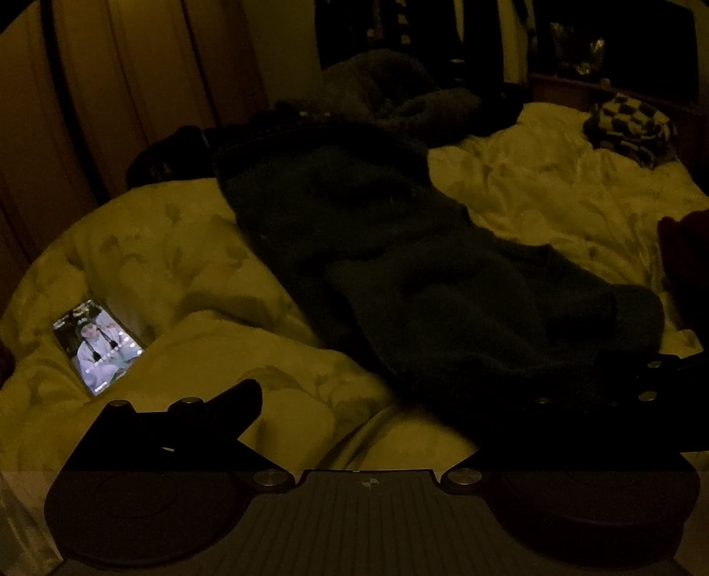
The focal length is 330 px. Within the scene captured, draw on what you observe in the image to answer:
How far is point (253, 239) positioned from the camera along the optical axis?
0.296 metres

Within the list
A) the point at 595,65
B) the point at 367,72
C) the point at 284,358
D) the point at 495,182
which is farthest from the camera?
the point at 595,65

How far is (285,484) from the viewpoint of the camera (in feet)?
0.198

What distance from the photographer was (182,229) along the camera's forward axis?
0.307m

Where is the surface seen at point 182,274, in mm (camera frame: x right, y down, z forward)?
(-168, -24, 275)

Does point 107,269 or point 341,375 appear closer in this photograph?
point 341,375

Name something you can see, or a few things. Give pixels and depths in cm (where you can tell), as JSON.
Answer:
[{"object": "pale floral duvet", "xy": [169, 257], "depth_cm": 28.8}, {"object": "lit phone", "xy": [95, 344], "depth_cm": 24.2}, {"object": "large dark knitted garment", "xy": [399, 248]}]

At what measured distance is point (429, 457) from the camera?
14.9 centimetres

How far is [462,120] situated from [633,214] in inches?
16.52

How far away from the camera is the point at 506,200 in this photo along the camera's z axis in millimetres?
442

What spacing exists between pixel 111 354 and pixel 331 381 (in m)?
0.221

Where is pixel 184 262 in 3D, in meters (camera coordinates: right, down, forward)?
(-0.172, -0.036, 0.283)

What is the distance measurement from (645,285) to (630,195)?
0.790ft

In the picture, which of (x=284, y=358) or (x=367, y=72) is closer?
(x=284, y=358)

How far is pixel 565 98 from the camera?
125.2 cm

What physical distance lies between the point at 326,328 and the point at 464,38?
6.476ft

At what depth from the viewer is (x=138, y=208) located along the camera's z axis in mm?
330

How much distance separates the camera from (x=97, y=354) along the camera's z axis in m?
0.235
